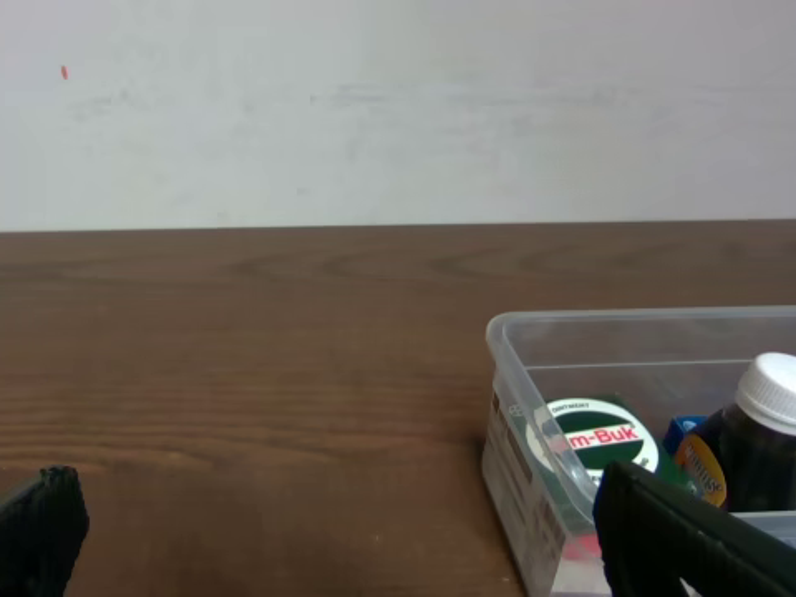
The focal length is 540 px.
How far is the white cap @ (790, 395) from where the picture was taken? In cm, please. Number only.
20.6

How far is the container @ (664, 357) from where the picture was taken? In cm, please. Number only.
29.7

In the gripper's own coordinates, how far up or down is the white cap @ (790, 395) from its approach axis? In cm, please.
down: 5.2

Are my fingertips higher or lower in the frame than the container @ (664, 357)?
Lower

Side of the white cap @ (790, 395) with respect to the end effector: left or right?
right

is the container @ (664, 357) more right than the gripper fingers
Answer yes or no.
Yes

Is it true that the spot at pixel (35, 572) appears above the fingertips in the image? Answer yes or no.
No

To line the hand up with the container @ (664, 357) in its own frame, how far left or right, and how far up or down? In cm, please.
right: 18.7 / down: 8.8

